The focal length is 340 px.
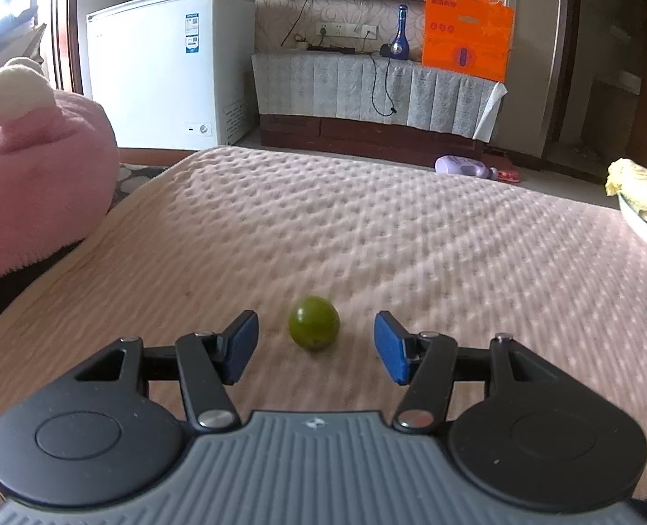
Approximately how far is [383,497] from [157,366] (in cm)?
7.5

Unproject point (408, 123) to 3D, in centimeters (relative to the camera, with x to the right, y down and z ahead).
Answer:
(40.6, -65.6, 147.1)

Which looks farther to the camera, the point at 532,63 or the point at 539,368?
the point at 532,63

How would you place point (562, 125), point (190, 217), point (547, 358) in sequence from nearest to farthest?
point (547, 358)
point (190, 217)
point (562, 125)

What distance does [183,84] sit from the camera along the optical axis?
1325mm

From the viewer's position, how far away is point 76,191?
189 mm

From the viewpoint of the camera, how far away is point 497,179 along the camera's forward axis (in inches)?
59.72

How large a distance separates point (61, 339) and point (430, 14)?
5.325 feet

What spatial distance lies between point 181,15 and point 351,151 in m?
1.07

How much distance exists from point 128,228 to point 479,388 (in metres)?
0.28

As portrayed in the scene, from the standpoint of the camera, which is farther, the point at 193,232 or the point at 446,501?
the point at 193,232

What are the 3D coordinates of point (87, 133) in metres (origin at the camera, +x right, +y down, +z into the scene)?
(-0.178, -0.094, 0.195)

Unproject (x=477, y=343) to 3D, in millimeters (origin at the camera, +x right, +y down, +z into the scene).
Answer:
(91, 49, 182)

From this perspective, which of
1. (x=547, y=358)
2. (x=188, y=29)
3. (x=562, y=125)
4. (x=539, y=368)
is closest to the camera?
(x=539, y=368)

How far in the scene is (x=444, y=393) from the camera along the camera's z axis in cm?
7.0

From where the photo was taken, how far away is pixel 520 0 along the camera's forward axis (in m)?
1.21

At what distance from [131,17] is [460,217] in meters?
1.74

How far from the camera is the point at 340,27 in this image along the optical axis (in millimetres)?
1578

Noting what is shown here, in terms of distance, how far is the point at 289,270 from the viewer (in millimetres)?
225

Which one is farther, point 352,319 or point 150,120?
point 150,120

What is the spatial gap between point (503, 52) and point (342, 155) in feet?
3.16

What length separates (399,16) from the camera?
1363 mm

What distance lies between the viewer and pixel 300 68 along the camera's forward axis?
141.1 centimetres
